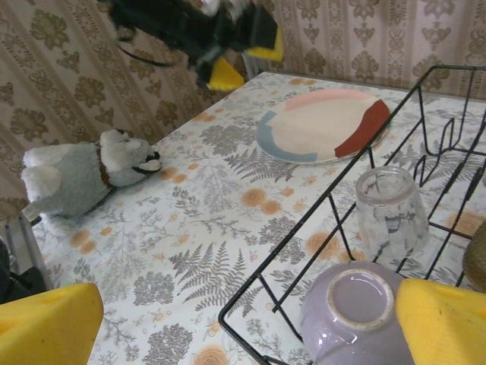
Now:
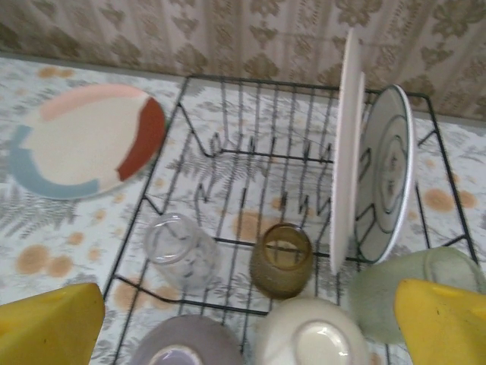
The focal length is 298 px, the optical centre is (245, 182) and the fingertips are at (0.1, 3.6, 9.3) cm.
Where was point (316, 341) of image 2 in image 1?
out of view
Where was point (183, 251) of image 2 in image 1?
[399, 192]
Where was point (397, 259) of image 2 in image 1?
out of view
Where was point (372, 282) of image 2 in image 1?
out of view
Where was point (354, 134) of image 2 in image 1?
out of view
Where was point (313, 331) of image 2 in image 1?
out of view
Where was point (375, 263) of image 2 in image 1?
out of view
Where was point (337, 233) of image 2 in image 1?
out of view
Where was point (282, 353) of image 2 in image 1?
out of view
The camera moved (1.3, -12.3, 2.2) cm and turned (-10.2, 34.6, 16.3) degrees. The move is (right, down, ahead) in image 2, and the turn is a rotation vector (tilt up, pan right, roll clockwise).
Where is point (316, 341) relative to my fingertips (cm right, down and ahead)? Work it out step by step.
Same point in image 1: out of view, so can't triangulate
Depth ≈ 25.7 cm
Right of the camera ≈ 6.2 cm
Down from the camera ≈ 13.9 cm
From the fingertips = (right, down, depth) − fingertips = (6.2, 13.9, 25.7) − (0.1, 3.6, 9.3) = (6.1, 10.3, 16.4) cm
Would the fingertips close on that exact spot? no
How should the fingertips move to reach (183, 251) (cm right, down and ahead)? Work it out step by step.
Same point in image 1: (399, 192)
Lens distortion: small
With the camera's turn undone = (399, 192) rotated by (10.2, -34.6, -16.3) degrees = (199, 124)
Disparity in y = 124 − 251 = -127 px
Pixels from centre = 124 − 182 = -58 px
Depth = (focal length × move down − pixels from centre × move ahead) / disparity = (298 × (-12.3) − (-58) × 2.2) / (-127) = (-3665.4 − (-127.6)) / (-127) = -3537.8 / (-127) = 27.9 cm
Right of the camera = (x − centre x) × depth / focal length = (183 − 245) × 27.9 / 298 = -5.8 cm
Down from the camera = (y − centre y) × depth / focal length = (251 − 182) × 27.9 / 298 = 6.5 cm
From the fingertips = (right, down, depth) − fingertips = (-5.8, 6.5, 27.9) − (0.1, 3.6, 9.3) = (-5.9, 2.9, 18.6) cm
Would the fingertips close on that exact spot? no
